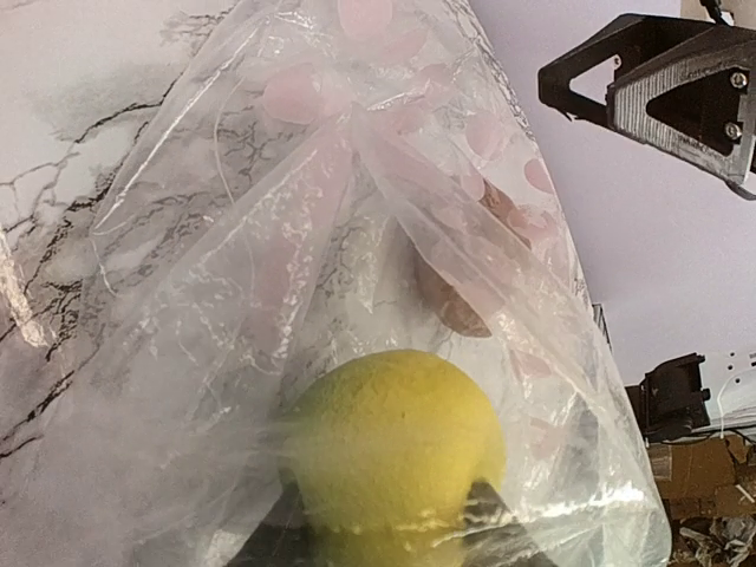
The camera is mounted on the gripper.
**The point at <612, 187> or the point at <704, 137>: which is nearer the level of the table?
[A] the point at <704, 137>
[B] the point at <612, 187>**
[B]

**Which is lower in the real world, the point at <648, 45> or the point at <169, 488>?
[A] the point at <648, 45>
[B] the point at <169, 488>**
[B]

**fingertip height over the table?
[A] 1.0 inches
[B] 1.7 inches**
[B]

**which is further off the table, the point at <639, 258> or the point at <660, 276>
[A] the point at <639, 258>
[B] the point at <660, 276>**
[B]

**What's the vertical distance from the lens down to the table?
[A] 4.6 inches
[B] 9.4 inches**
[A]

